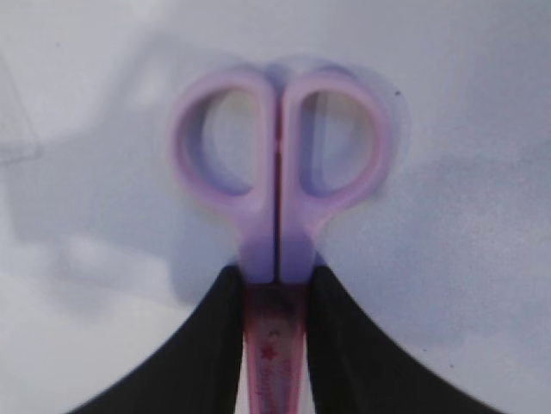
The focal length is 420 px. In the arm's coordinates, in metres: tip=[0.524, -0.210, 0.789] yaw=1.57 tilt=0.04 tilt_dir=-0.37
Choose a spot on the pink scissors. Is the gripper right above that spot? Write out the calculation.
Pink scissors: at (278, 219)
Spot straight below the gripper: (272, 280)
Offset right in the image ≈ 0.002 m
Offset up in the image ≈ 0.023 m
Image right, in the arm's axes = (cos(yaw), sin(yaw)) = (cos(1.57), sin(1.57)) = (0.001, 1.000)
Image up, in the arm's axes = (-sin(yaw), cos(yaw)) = (-1.000, 0.001)
Move = offset right * image right + offset up * image up = 0.002 * (0.001, 1.000) + 0.023 * (-1.000, 0.001) = (-0.023, 0.002) m
Goal = tip + move = (0.524, -0.210) + (-0.023, 0.002) = (0.501, -0.208) m
Length of the move = sqrt((-0.023)^2 + 0.002^2) = 0.023 m
Lined up (within 0.02 m)? 0.023 >= 0.02, so no
